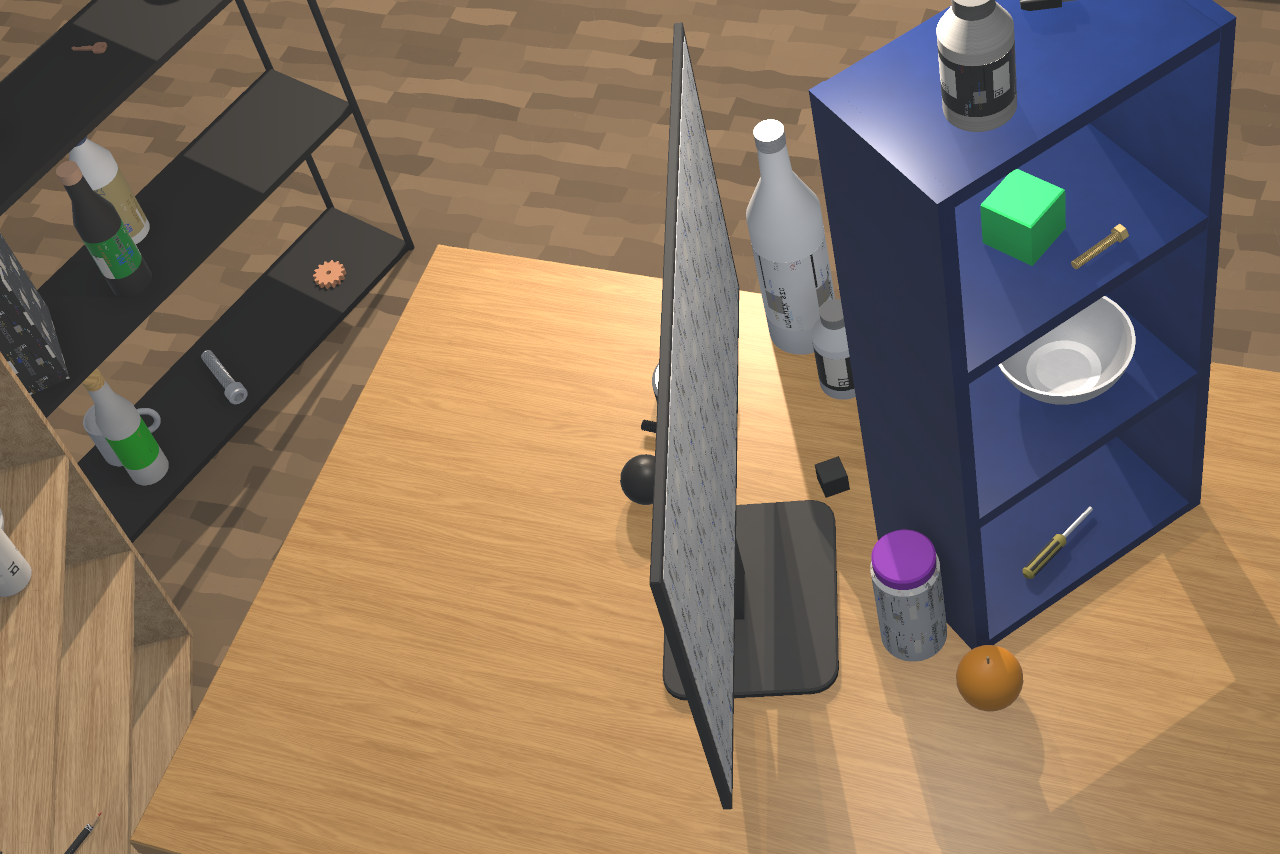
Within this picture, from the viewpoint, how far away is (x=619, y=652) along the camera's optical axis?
6.465 feet

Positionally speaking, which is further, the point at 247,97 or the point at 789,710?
the point at 247,97

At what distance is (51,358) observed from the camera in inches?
107.29

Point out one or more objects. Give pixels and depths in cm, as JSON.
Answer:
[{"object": "bottle", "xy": [787, 244], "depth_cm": 201.3}, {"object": "jar", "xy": [908, 595], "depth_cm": 180.7}]

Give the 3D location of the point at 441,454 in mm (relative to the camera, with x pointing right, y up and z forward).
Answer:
(-214, -30, 2160)

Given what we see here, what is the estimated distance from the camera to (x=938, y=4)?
3372 millimetres

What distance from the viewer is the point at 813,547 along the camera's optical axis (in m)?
1.991

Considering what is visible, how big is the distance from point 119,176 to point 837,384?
1233mm

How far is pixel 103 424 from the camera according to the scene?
9.590 ft

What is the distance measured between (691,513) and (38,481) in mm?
1199

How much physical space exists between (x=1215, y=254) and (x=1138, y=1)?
268 millimetres

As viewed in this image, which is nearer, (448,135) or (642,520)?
(642,520)

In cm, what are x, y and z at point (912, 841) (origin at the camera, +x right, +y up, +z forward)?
(24.4, -37.2, 179.7)

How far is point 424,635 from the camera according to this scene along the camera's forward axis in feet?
6.640

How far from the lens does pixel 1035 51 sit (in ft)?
4.844

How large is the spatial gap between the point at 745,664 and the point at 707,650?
314mm

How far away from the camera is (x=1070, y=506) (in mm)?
1961

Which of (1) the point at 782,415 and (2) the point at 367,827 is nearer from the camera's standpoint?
(2) the point at 367,827
